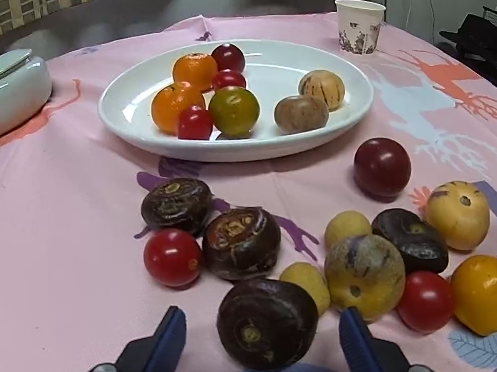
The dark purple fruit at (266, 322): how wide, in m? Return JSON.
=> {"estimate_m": 0.04}
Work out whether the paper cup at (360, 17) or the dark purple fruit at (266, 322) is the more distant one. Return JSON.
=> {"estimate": "paper cup"}
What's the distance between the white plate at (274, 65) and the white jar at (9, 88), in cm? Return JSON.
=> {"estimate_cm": 33}
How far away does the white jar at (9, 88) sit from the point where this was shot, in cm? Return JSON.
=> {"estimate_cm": 26}
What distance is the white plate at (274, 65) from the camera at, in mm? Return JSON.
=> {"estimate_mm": 337}
